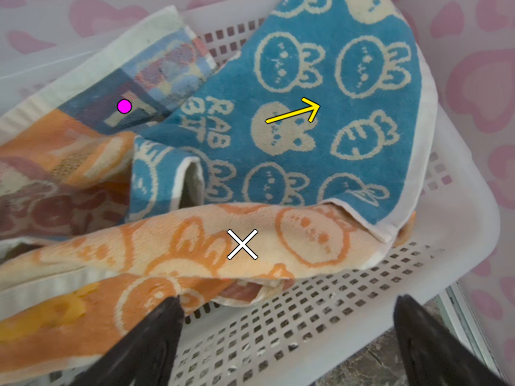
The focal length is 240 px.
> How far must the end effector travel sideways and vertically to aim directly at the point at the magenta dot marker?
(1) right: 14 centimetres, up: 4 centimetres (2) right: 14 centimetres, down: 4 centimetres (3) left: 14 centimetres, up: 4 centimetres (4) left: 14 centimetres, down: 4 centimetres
(3) left: 14 centimetres, up: 4 centimetres
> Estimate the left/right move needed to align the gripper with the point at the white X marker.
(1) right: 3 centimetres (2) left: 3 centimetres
(2) left: 3 centimetres
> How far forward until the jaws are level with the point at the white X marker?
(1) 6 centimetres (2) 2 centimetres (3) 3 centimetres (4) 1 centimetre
(1) 6 centimetres
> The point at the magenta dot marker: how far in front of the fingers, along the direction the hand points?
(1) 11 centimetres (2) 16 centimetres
(2) 16 centimetres
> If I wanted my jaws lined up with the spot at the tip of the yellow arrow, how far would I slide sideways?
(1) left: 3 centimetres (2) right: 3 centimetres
(2) right: 3 centimetres
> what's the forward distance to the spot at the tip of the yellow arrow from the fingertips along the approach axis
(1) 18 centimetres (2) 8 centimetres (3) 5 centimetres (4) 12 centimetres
(1) 18 centimetres
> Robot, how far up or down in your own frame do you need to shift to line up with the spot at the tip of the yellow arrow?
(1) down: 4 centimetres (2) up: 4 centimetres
(2) up: 4 centimetres
